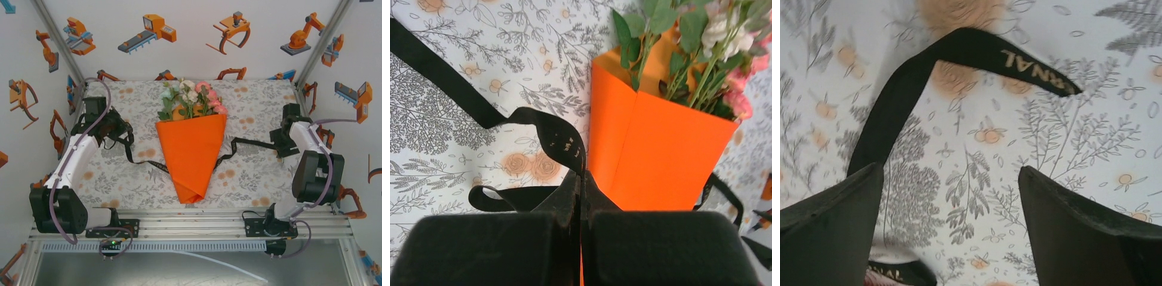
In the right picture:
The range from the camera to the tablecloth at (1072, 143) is 19.8 cm.
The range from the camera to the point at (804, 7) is 16.4 cm.
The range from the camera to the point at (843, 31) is 16.9 cm.
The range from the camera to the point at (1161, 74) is 16.7 cm.
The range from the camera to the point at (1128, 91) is 17.4 cm.
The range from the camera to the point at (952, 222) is 25.5 cm.
